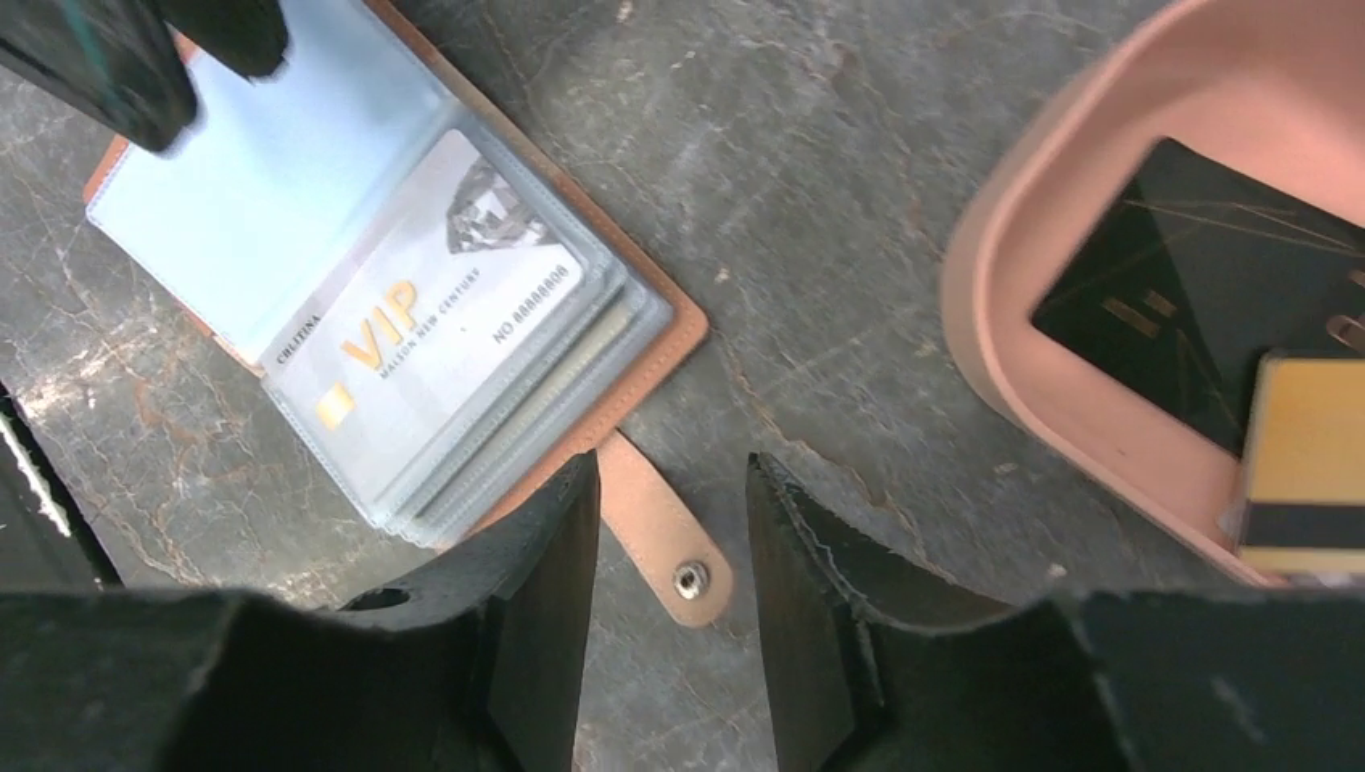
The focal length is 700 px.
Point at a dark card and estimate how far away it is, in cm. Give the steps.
Position in the image: (1206, 280)
Opposite edges: (1103, 216), (1310, 350)
Apparent span = sqrt((1310 - 1103)^2 + (350 - 216)^2) = 247 px
Actual span: about 6.0 cm
Depth = focal length * actual span / apparent span = 700 * 6.0 / 247 = 17.0 cm
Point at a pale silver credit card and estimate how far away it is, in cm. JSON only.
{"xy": [453, 280], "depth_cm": 17.3}
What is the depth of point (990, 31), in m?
0.172
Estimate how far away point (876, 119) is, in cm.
17.8
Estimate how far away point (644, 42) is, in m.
0.181
